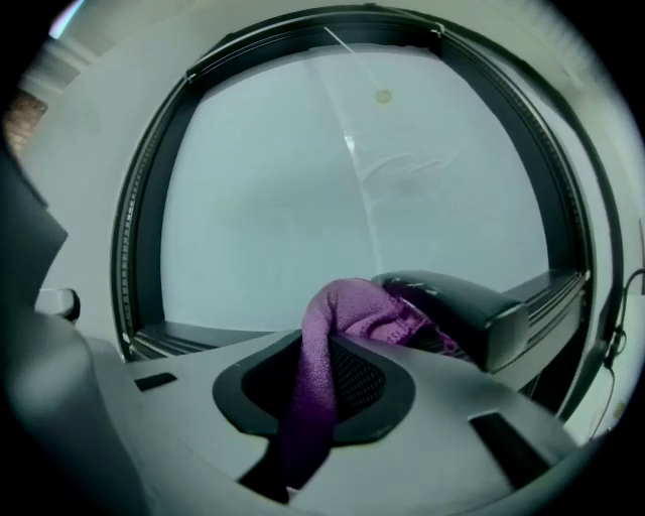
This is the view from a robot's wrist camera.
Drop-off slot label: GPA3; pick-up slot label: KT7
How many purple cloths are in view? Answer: There is one purple cloth in view.
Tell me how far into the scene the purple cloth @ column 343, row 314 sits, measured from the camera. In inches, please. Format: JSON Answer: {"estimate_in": 4.0}
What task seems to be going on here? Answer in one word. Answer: Wiping
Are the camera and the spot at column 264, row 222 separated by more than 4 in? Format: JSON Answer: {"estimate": true}
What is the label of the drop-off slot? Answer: The drop-off slot label is GPA3.
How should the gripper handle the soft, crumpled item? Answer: Grip a thick fold of it firmly and lift it slowly so it doesn't slip or snag.
